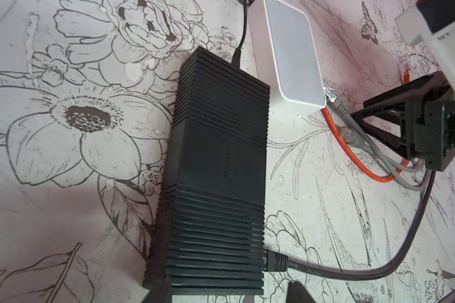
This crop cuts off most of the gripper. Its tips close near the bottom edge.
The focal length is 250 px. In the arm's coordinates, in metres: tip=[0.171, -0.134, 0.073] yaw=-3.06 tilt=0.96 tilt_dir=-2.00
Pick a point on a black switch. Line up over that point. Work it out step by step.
Black switch: pixel (218, 174)
Where the gripper would land: (179, 284)
Error right in the image ≈ 0.022 m
Error up in the image ≈ 0.055 m
Image right, in the arm's axes = (cos(yaw), sin(yaw)) = (cos(-3.06), sin(-3.06)) = (-0.997, -0.082)
Image up, in the arm's axes = (-sin(yaw), cos(yaw)) = (0.082, -0.997)
Move = error right × image right + error up × image up = 0.022 × (-0.997, -0.082) + 0.055 × (0.082, -0.997) = (-0.017, -0.057) m
Target = tip + move = (0.171, -0.134) + (-0.017, -0.057) = (0.154, -0.191) m
Distance to move = √((-0.017)² + (-0.057)²) = 0.059 m
Lined up before the move (within 0.02 m)? 0.059 ≥ 0.02, so no
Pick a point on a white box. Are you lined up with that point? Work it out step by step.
White box: pixel (292, 54)
Where the gripper would land: (179, 284)
Error right in the image ≈ 0.104 m
Error up in the image ≈ 0.176 m
Image right, in the arm's axes = (cos(yaw), sin(yaw)) = (cos(-3.06), sin(-3.06)) = (-0.997, -0.082)
Image up, in the arm's axes = (-sin(yaw), cos(yaw)) = (0.082, -0.997)
Move = error right × image right + error up × image up = 0.104 × (-0.997, -0.082) + 0.176 × (0.082, -0.997) = (-0.089, -0.184) m
Target = tip + move = (0.171, -0.134) + (-0.089, -0.184) = (0.082, -0.318) m
Distance to move = √((-0.089)² + (-0.184)²) = 0.204 m
Lined up (within 0.02 m)? 0.204 ≥ 0.02, so no
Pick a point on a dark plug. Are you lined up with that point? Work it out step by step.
Dark plug: pixel (276, 262)
Where the gripper would land: (179, 284)
Error right in the image ≈ 0.086 m
Error up in the image ≈ 0.005 m
Image right, in the arm's axes = (cos(yaw), sin(yaw)) = (cos(-3.06), sin(-3.06)) = (-0.997, -0.082)
Image up, in the arm's axes = (-sin(yaw), cos(yaw)) = (0.082, -0.997)
Move = error right × image right + error up × image up = 0.086 × (-0.997, -0.082) + 0.005 × (0.082, -0.997) = (-0.085, -0.012) m
Target = tip + move = (0.171, -0.134) + (-0.085, -0.012) = (0.086, -0.146) m
Distance to move = √((-0.085)² + (-0.012)²) = 0.086 m
Lined up (within 0.02 m)? 0.086 ≥ 0.02, so no
